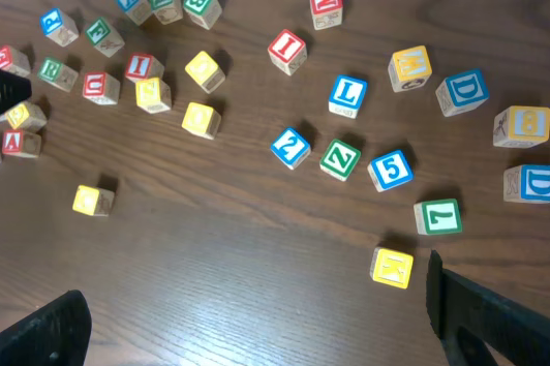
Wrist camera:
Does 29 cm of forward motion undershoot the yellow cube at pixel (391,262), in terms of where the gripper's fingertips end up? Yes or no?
no
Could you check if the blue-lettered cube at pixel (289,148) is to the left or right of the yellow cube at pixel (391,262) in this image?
left
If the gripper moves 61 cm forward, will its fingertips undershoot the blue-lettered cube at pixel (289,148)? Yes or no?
no
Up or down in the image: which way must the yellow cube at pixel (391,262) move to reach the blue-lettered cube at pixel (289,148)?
up
